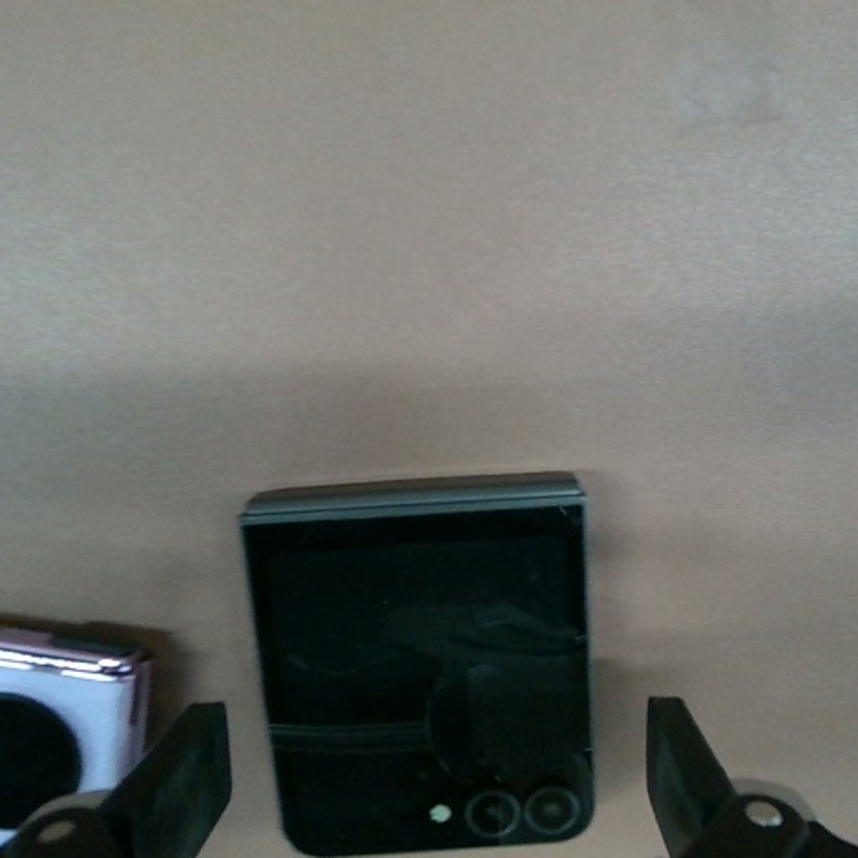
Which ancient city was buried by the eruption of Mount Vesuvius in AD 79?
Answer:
Pompeii
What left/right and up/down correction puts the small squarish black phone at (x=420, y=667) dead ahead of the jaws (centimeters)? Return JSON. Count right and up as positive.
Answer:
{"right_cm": -0.3, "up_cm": 1.7}
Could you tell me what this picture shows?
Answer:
A folded black flip phone lies on a plain beige surface between two dark gripper fingers, with part of a pale lilac device visible at the left edge.
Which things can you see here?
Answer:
A black flip phone, a pale lilac device, two gripper fingers and a beige surface
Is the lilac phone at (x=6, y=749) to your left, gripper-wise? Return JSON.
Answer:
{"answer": true}
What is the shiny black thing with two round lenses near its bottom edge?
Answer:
A folded flip phone
